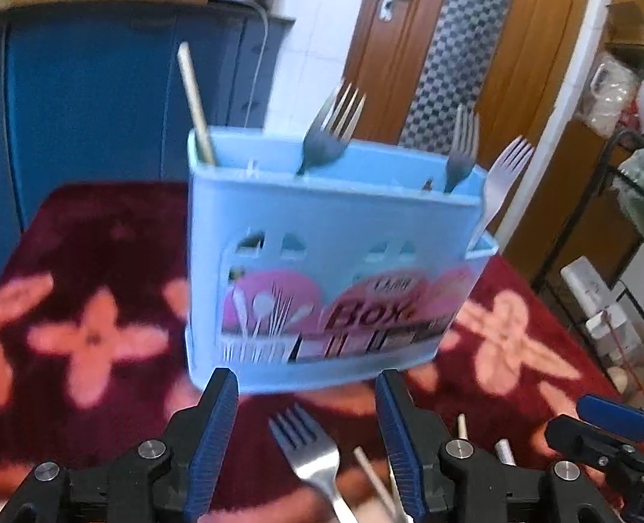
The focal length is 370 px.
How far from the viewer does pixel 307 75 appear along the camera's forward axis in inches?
56.94

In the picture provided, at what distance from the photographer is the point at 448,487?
66mm

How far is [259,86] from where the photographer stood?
4.451 feet

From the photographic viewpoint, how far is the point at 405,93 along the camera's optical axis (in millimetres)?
1372

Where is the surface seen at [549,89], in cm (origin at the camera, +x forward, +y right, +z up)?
(119.6, 93.7, 71.9)

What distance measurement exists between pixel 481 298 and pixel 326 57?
1.362 m

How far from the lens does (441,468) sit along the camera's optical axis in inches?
2.81

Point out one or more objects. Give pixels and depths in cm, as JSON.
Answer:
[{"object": "wooden chopstick", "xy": [197, 102], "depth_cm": 16.7}, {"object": "wooden door", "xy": [460, 21], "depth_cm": 116.2}, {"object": "metal fork", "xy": [318, 465], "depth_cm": 17.2}, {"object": "light blue utensil box", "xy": [328, 278], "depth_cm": 17.8}, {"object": "white plastic fork", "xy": [502, 172], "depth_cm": 22.9}, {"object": "red flowered cloth", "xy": [89, 333], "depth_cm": 21.7}]

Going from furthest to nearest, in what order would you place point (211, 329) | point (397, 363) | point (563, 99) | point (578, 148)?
point (563, 99) → point (578, 148) → point (397, 363) → point (211, 329)

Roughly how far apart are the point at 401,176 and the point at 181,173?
971 mm

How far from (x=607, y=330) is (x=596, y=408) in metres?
0.258

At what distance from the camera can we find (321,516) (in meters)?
0.155

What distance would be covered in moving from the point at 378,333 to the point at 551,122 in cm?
152.3

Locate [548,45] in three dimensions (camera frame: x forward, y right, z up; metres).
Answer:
(1.099, 0.918, 0.886)

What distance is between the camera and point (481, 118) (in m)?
1.352

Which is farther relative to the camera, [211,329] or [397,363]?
[397,363]

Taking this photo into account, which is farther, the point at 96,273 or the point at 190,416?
the point at 96,273

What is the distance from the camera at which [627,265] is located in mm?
534
